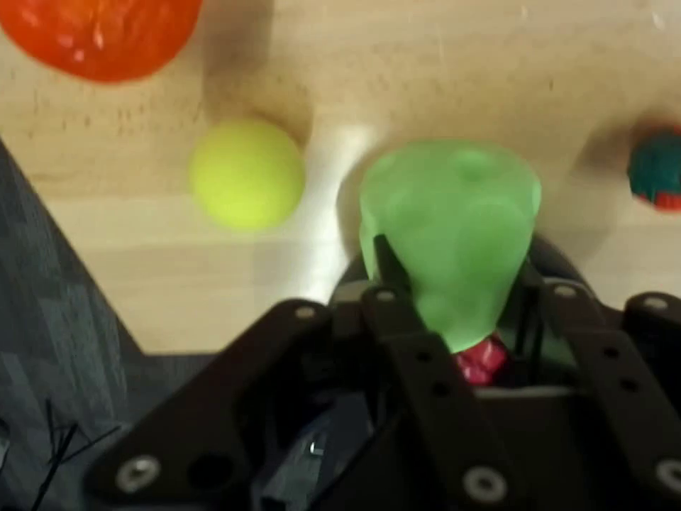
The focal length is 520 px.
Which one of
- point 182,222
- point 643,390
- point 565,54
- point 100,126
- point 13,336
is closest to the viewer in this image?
point 643,390

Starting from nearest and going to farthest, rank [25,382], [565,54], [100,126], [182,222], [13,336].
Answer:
1. [565,54]
2. [100,126]
3. [182,222]
4. [13,336]
5. [25,382]

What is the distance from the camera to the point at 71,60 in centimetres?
19.8

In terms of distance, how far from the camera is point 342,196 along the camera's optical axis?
1.047 ft

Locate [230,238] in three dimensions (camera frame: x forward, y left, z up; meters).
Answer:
(0.352, 0.073, 0.011)

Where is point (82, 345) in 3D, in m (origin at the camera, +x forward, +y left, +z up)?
(1.936, 0.929, -0.327)

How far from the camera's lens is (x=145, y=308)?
16.19 inches

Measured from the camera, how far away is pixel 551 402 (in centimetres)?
9.1

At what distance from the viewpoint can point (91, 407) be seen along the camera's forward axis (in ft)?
7.360

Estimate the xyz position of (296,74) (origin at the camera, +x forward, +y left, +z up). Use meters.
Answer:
(0.267, 0.022, 0.092)

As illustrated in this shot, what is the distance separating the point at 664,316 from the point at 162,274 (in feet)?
1.100

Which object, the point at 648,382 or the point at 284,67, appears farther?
the point at 284,67

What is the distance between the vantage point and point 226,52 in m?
0.262

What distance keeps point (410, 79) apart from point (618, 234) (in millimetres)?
168

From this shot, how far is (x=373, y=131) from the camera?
0.938 ft

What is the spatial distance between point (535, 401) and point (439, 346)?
0.77 inches

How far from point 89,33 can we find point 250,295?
22.9 centimetres

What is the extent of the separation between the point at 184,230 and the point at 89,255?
0.078 metres

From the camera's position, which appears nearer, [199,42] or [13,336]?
[199,42]

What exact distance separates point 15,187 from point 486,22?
1527mm

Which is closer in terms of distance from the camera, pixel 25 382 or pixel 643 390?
pixel 643 390

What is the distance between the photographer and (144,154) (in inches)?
12.17

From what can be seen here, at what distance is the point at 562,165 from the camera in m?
0.288
